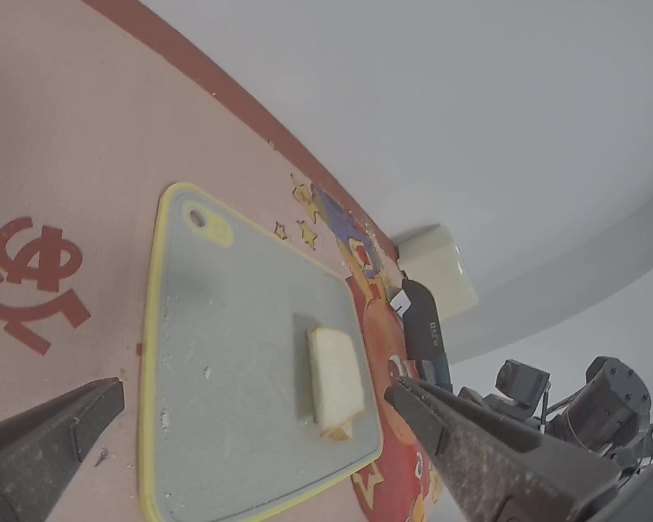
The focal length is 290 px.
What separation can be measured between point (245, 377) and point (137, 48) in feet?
0.937

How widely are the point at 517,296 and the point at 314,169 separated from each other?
5.048ft

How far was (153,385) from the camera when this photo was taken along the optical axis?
106 mm

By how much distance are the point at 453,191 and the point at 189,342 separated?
2.415ft

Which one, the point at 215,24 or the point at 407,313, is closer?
the point at 215,24

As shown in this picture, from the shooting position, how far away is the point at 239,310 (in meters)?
0.176

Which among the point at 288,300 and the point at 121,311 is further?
the point at 288,300

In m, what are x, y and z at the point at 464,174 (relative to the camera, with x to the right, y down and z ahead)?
(0.335, -0.199, 0.672)

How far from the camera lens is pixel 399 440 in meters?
0.340

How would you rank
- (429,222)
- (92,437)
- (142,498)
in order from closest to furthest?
(92,437)
(142,498)
(429,222)

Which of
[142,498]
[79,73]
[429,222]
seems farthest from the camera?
[429,222]

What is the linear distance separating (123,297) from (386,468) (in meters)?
0.311

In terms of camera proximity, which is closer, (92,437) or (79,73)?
(92,437)

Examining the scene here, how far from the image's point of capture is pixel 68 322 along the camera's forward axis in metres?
0.084

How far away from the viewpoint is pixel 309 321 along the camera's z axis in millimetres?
250

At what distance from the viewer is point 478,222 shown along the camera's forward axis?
2.915 ft

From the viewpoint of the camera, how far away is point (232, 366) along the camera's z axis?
15.3cm

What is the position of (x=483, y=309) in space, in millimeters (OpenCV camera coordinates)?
(883, 271, 1593)

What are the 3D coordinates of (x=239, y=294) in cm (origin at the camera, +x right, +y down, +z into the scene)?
(-5.6, 2.2, 18.3)

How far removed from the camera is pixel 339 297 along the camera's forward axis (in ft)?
1.080

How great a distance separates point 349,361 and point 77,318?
19.7 centimetres

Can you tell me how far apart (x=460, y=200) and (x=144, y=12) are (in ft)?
2.576

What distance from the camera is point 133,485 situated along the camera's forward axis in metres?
0.080
